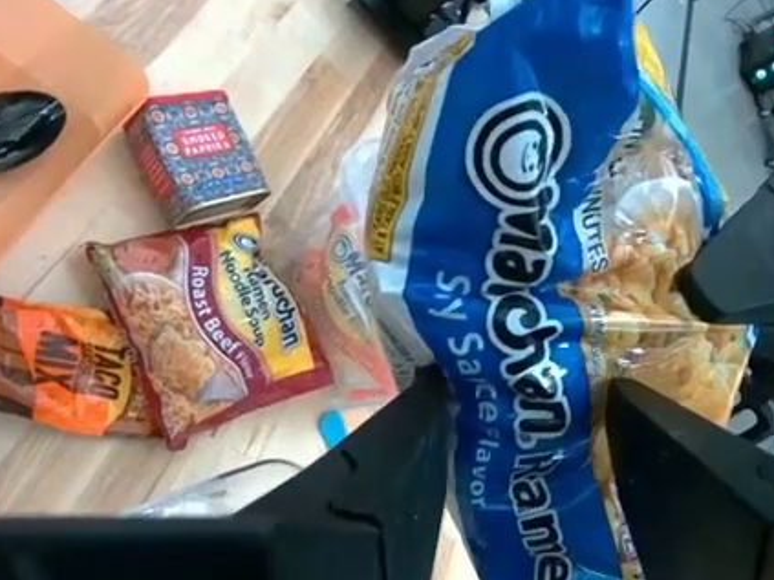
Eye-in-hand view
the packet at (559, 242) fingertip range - 1.2 in
